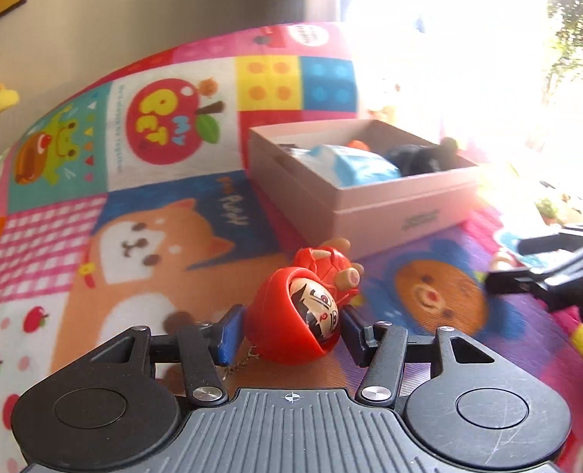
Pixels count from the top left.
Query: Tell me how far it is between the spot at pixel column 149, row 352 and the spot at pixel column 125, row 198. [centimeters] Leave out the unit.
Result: 31.9
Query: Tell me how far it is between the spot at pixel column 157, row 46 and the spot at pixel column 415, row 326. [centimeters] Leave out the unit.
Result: 127.5
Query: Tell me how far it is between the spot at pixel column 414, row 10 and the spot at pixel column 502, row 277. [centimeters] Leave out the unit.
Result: 84.5
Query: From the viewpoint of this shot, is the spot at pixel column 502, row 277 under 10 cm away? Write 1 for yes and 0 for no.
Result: 0
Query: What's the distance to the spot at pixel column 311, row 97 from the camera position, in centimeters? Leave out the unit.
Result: 41.1
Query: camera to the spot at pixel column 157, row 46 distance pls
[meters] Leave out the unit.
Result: 0.889
